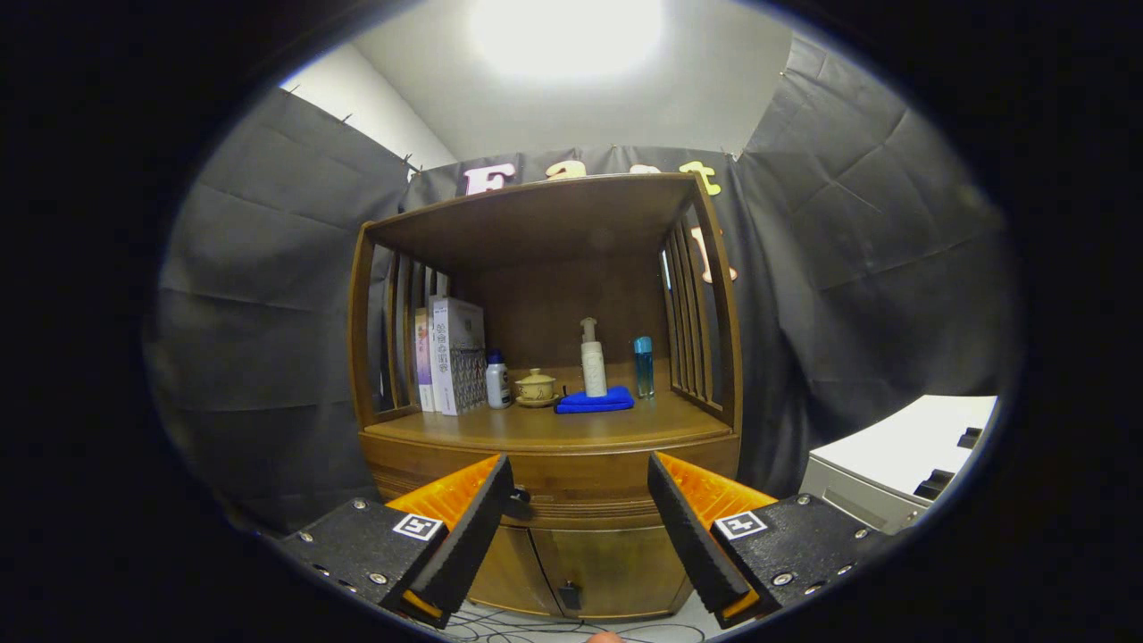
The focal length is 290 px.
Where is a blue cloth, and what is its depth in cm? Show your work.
Location: (617, 400)
Edges: (558, 404), (631, 396)
Size in the image = √((631 − 558)² + (404 − 396)²) = 73 px
Physical size ≈ 13.1 cm
Depth = focal length × physical size / size in the image = 290 × 13.1 / 73 = 52.0 cm
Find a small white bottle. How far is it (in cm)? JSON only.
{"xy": [497, 371], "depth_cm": 56.7}
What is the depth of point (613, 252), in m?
0.65
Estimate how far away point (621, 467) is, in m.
0.30
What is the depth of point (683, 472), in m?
0.12
